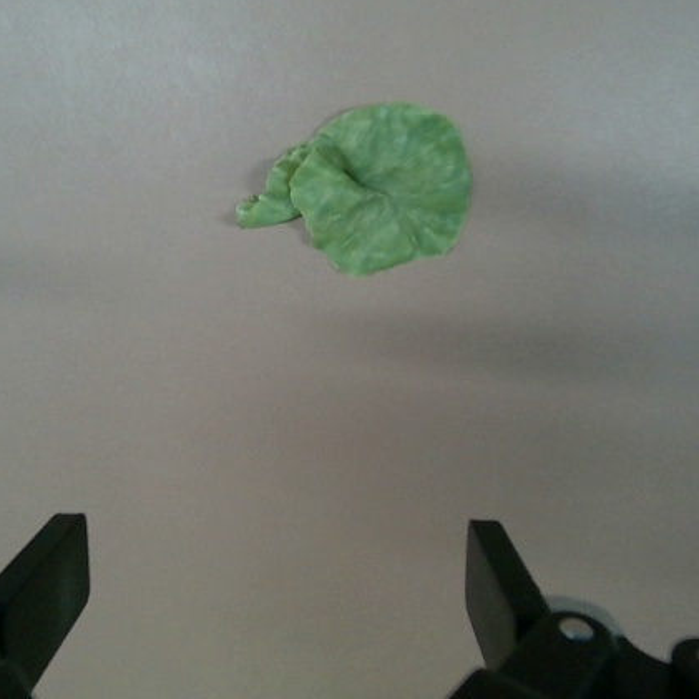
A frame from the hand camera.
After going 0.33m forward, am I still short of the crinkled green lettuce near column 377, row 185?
no
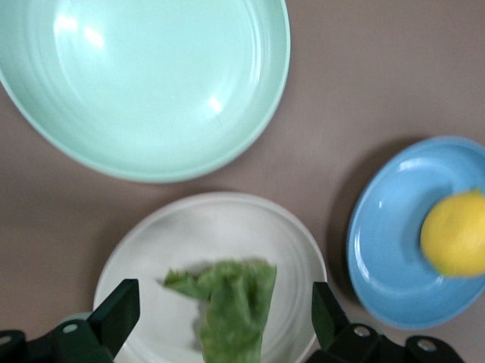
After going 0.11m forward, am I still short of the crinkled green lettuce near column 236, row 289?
no
